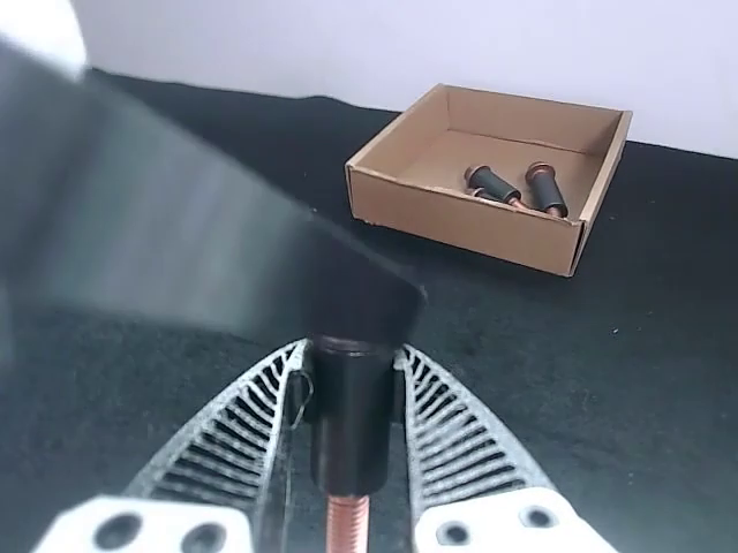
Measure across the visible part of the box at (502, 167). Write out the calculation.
Real size: about 15.5 cm
Edges: (378, 134), (603, 195)
Size in pixels = sqrt((603 - 378)^2 + (195 - 134)^2) = 233 px
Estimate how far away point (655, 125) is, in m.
0.41
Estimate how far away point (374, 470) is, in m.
0.12
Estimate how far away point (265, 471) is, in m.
0.09
